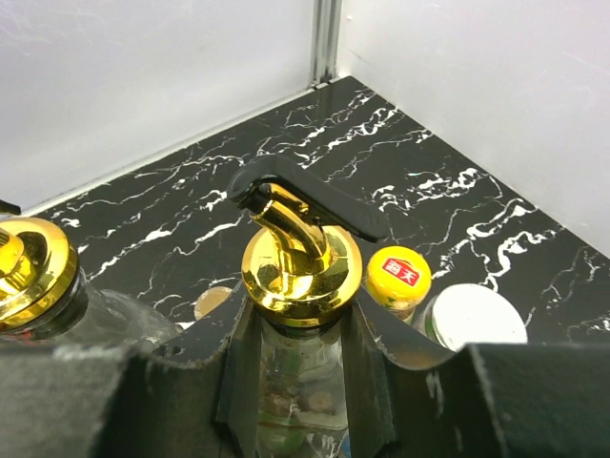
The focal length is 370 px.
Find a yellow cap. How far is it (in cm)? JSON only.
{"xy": [398, 276], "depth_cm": 19.0}
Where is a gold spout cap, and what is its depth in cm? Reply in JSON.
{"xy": [39, 261], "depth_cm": 10.3}
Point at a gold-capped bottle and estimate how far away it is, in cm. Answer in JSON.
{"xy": [50, 304], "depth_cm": 10.4}
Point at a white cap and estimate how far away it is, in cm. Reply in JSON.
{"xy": [469, 312], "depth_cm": 22.3}
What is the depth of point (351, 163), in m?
0.507
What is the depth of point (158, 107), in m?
0.513
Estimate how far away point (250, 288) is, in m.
0.102
